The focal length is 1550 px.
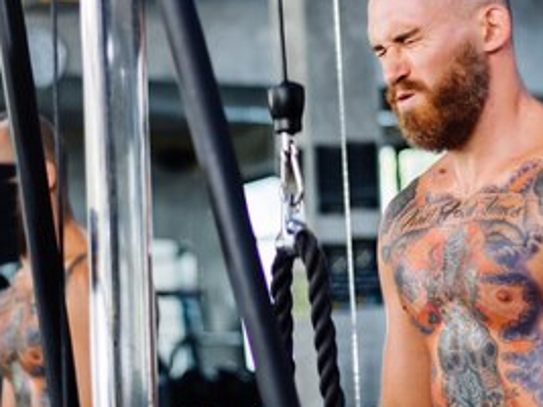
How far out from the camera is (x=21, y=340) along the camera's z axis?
360 cm

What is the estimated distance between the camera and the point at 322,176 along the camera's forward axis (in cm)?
746

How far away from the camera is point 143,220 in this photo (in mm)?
1460

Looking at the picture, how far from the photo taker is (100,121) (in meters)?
1.44

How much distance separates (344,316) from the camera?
7489 mm

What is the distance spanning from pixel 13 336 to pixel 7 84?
7.69 ft

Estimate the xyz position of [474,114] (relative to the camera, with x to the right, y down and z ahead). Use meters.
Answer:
(0.35, -0.15, 2.72)

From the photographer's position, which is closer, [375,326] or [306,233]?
[306,233]

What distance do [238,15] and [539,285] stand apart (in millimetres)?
8625

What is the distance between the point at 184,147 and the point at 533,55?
16.6 ft

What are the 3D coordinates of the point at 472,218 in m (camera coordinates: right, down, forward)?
(0.34, 0.03, 2.68)

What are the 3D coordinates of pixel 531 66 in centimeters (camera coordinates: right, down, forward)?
(180, -95, 1077)

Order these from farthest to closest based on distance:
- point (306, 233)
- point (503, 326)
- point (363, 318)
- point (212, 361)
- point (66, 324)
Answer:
1. point (212, 361)
2. point (363, 318)
3. point (503, 326)
4. point (306, 233)
5. point (66, 324)

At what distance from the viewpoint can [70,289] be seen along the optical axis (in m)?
3.14

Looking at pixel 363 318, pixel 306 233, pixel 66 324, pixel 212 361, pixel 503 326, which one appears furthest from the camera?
pixel 212 361

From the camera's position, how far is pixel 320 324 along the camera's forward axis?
1709mm

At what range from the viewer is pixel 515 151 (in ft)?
8.84

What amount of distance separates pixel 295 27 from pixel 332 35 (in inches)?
8.6

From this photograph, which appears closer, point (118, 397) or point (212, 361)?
point (118, 397)

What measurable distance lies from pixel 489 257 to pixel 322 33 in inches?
198

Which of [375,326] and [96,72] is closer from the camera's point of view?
[96,72]

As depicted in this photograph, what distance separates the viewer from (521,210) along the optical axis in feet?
8.50

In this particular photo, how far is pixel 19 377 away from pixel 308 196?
12.1 ft
